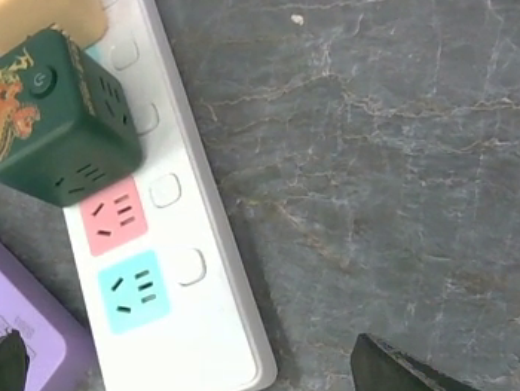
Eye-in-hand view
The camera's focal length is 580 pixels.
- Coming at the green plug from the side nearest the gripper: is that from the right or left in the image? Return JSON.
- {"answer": "right"}
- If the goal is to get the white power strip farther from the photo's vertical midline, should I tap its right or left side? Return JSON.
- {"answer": "right"}
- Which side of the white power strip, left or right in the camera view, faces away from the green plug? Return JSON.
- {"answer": "right"}
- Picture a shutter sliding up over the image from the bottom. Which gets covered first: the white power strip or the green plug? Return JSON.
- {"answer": "the white power strip"}
